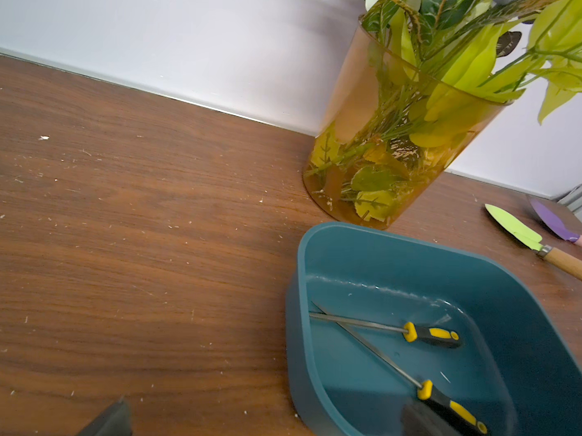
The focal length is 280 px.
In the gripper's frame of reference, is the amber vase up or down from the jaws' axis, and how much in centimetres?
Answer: Up 7 centimetres
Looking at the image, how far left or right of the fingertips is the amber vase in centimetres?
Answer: Right 14 centimetres
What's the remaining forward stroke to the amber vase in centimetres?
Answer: 23 centimetres
